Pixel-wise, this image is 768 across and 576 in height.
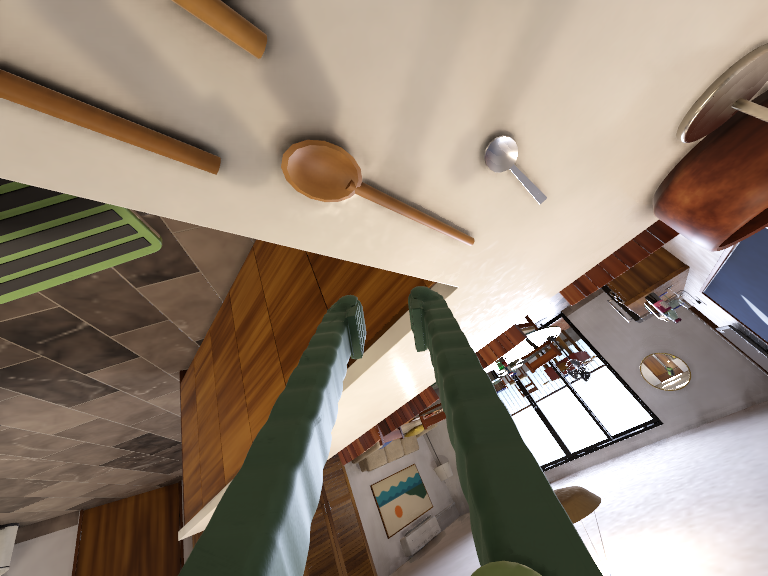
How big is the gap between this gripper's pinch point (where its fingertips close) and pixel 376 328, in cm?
47.2

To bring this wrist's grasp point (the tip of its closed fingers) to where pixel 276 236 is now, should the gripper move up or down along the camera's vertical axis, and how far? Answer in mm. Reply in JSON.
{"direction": "up", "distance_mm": 73}

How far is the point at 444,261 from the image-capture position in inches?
17.33

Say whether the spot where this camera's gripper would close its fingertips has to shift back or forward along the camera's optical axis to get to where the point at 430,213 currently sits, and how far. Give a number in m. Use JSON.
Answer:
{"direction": "forward", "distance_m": 0.111}

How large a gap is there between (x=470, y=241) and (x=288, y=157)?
272 millimetres

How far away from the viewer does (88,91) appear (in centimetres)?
15.6

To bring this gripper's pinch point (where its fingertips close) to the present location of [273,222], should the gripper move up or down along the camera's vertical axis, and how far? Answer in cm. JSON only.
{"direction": "up", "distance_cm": 8.4}

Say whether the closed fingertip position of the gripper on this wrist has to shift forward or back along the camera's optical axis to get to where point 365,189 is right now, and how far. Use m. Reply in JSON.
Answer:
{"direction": "forward", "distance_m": 0.031}

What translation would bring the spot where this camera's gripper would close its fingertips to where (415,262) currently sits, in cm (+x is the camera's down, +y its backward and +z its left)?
(-6.0, -17.8, -4.2)

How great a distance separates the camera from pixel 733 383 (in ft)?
12.649

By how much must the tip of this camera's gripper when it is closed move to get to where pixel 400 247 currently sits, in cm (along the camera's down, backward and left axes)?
(-7.5, -13.7, -1.9)

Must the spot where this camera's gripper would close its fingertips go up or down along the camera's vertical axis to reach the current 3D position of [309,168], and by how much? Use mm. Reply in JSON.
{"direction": "up", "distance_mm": 120}

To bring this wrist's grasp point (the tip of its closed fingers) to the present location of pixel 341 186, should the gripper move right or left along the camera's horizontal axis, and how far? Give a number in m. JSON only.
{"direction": "left", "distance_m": 0.040}

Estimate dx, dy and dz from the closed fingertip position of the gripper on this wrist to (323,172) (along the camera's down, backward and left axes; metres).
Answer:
(-0.120, -0.010, 0.053)

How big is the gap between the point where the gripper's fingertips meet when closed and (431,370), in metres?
0.741

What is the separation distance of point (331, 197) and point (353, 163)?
3.6 cm

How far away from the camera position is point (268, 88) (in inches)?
7.35

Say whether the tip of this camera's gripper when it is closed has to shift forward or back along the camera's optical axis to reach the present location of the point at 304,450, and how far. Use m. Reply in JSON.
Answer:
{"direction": "back", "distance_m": 0.142}

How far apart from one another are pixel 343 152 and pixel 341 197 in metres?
0.041

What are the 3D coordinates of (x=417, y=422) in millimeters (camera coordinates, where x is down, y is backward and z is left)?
(2809, -6034, -700)
